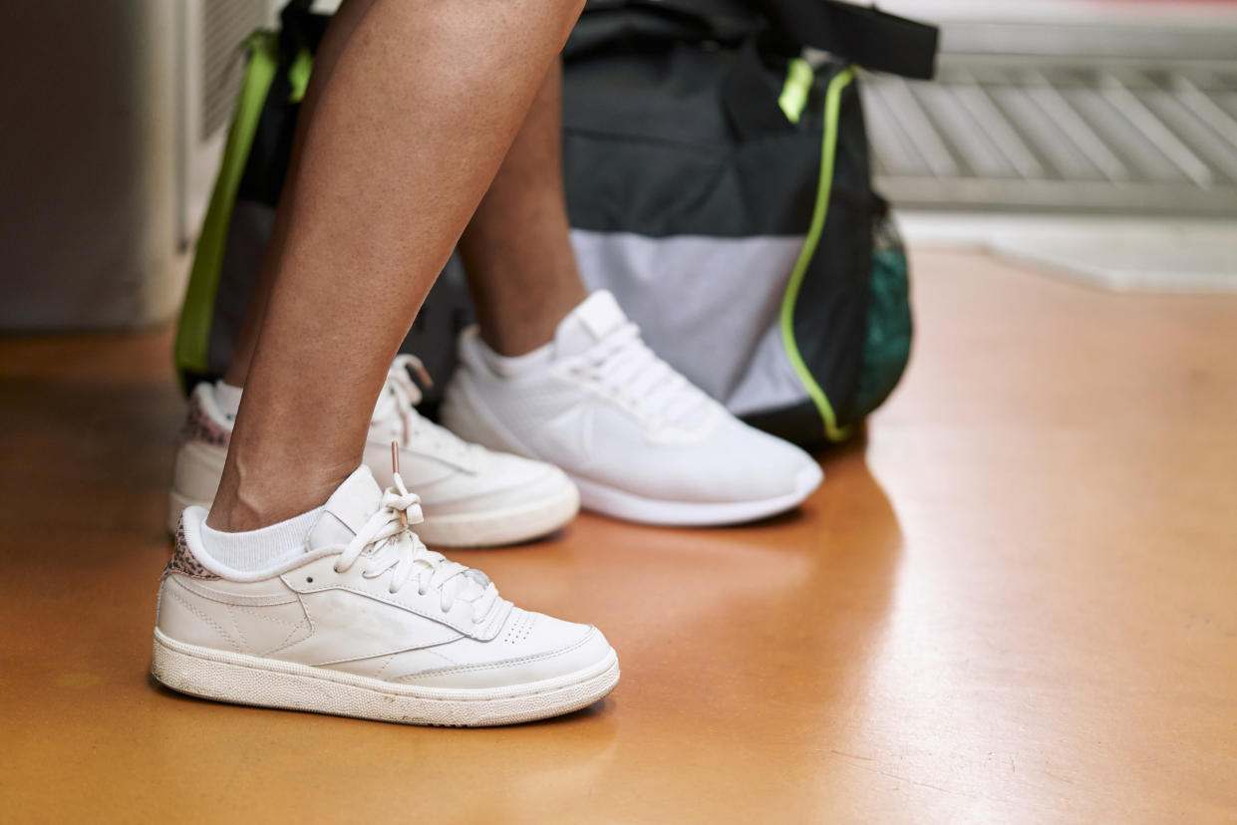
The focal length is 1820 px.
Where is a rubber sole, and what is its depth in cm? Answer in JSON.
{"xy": [366, 691], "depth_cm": 106.2}
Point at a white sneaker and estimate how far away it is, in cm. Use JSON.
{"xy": [370, 626], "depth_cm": 105.7}
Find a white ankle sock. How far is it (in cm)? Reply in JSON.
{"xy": [260, 543], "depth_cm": 105.0}
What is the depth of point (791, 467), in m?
1.43
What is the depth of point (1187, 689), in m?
1.17
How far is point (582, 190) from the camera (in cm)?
158.6
